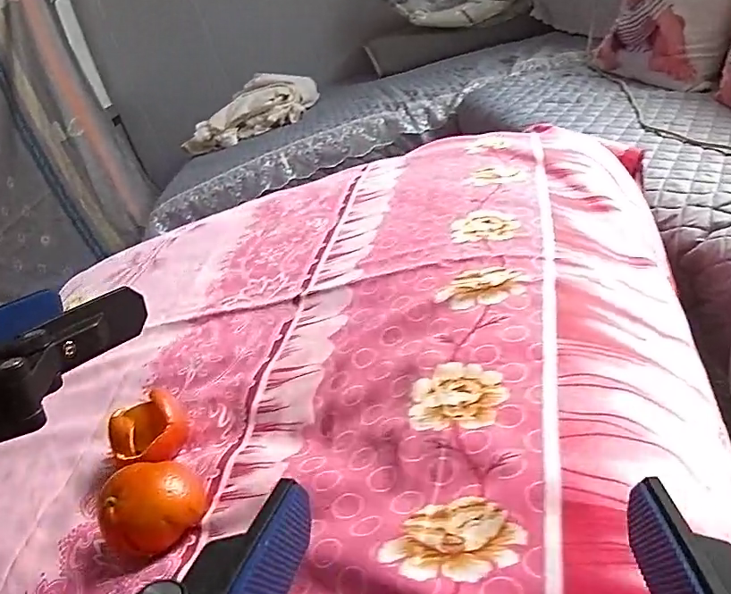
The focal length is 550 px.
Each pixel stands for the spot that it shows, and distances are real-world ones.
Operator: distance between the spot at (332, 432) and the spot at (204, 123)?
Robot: 180.2 cm
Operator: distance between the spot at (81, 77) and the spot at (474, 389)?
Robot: 214.0 cm
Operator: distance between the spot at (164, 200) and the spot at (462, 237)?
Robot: 134.4 cm
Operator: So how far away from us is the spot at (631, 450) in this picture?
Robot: 21.2 cm
